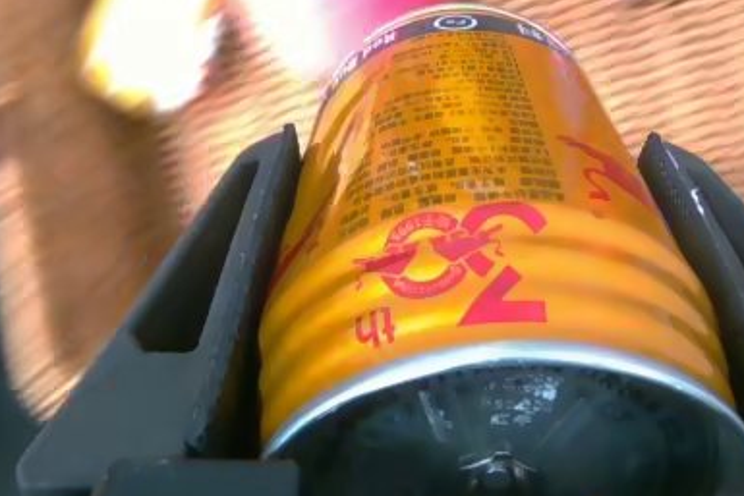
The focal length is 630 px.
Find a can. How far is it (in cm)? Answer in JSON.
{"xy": [487, 300], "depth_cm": 7.1}
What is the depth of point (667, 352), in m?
0.073
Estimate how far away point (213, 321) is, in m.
0.085
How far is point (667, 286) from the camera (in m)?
0.081
